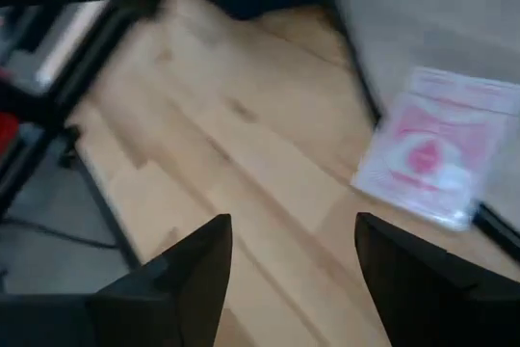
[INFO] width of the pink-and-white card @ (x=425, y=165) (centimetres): 7
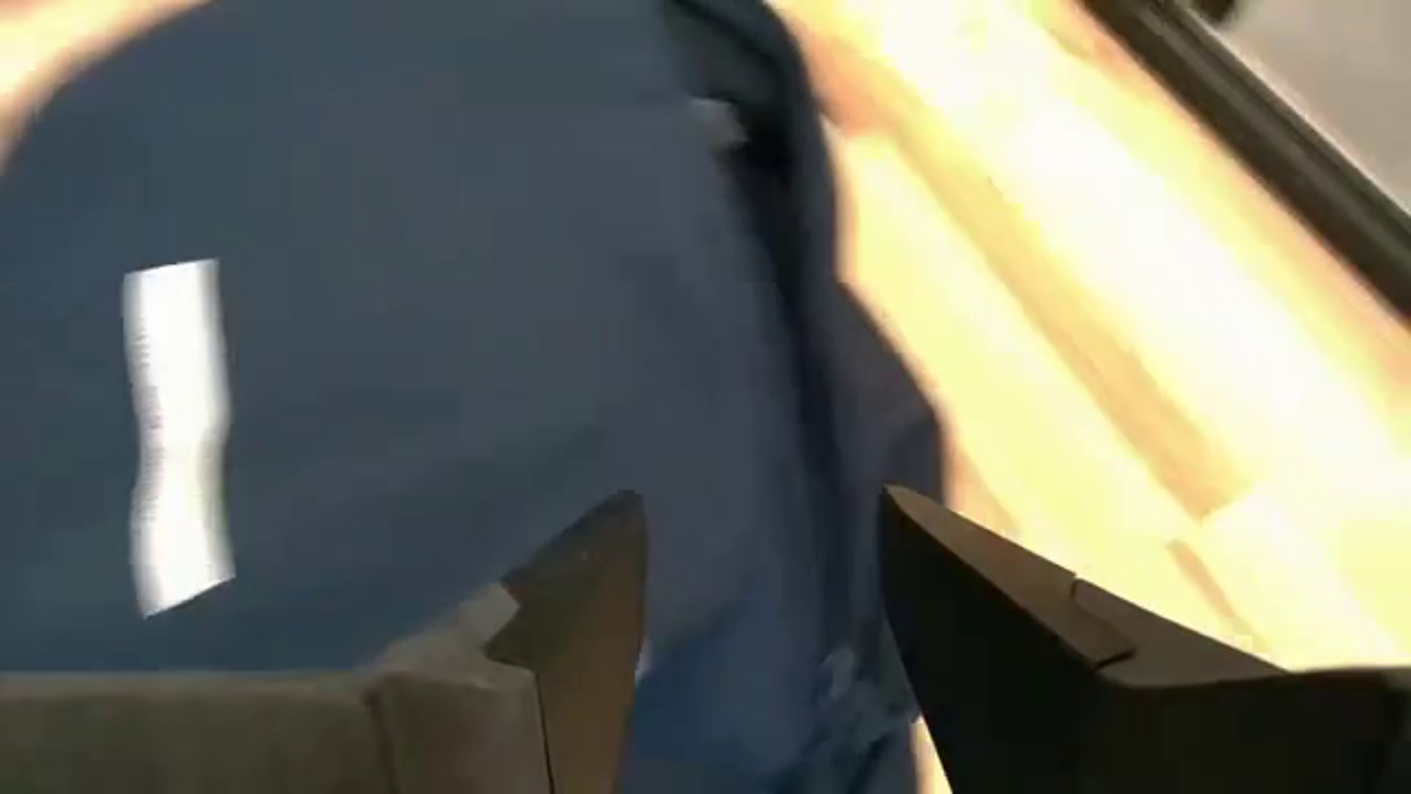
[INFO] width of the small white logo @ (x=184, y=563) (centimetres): 3
